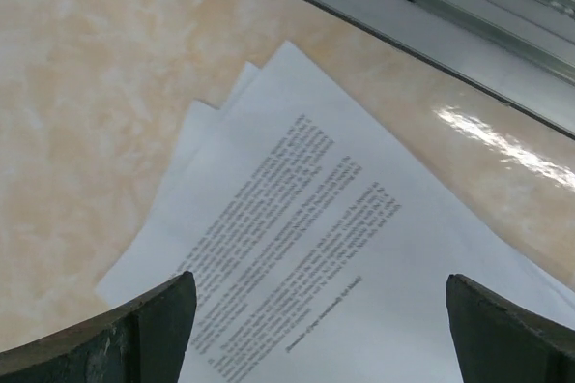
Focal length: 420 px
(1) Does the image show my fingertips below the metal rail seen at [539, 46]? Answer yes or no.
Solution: yes
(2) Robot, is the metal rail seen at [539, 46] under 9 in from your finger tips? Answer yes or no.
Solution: yes
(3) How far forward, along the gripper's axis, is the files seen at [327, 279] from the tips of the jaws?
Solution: around 2.2 in
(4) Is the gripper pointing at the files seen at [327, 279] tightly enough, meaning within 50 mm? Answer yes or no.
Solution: no
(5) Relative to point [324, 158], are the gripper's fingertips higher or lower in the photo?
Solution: lower
